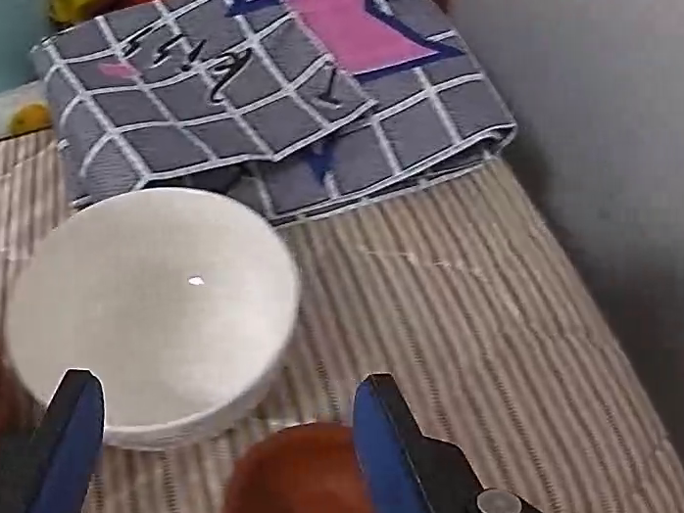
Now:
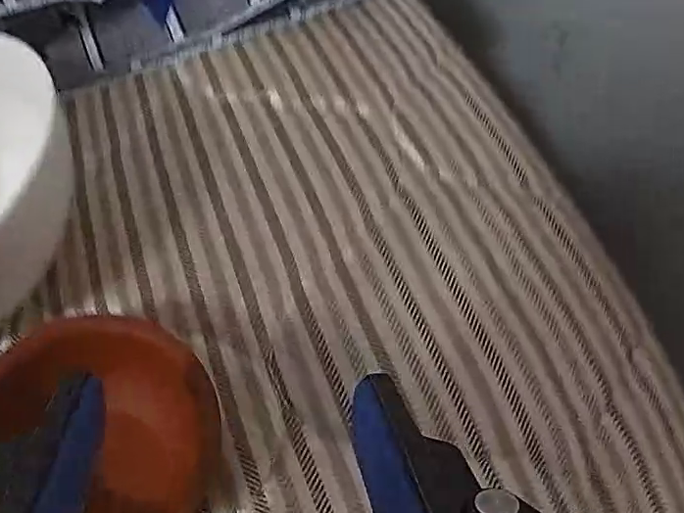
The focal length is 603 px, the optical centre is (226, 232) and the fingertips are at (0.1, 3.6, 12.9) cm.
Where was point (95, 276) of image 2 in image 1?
[292, 392]
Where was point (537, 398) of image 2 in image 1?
[599, 495]
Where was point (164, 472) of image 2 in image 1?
out of view
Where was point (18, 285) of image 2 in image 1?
[255, 400]
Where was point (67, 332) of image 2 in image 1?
[297, 435]
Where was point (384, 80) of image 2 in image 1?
[492, 247]
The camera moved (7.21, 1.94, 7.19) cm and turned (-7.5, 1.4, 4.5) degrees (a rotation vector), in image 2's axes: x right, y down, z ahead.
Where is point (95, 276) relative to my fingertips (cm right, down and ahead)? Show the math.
Match in image 1: (292, 392)
Lens distortion: small
Corrected for the turn = (292, 392) rotated by (7.5, -1.4, -4.5) degrees = (285, 305)
Disparity in x = 285 - 95 = 190 px
Pixels from centre = 285 - 226 = 59 px
Depth = (focal length * move right - pixels from centre * move ahead) / disparity = (603 * 7.21 - 59 * 7.19) / 190 = (4347.63 - 424.21) / 190 = 3923.42 / 190 = 20.6 cm
Right of the camera = (x - centre x) * depth / focal length = (95 - 226) * 20.6 / 603 = -4.5 cm
Down from the camera = (y - centre y) * depth / focal length = (276 - 232) * 20.6 / 603 = 1.5 cm
Offset = (right, down, depth) - fingertips = (-4.5, 1.5, 20.6) - (0.1, 3.6, 12.9) = (-4.6, -2.1, 7.7) cm
Between the fingers? no
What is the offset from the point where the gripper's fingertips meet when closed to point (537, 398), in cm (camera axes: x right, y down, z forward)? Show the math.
Match in image 1: (599, 495)
Lens distortion: too large to triangulate
Depth by eye ~ 16.2 cm
Right of the camera ~ 9.5 cm
Down from the camera ~ 5.1 cm
Offset = (right, down, depth) - fingertips = (9.5, 5.1, 16.2) - (0.1, 3.6, 12.9) = (9.4, 1.5, 3.3) cm
Between the fingers? no
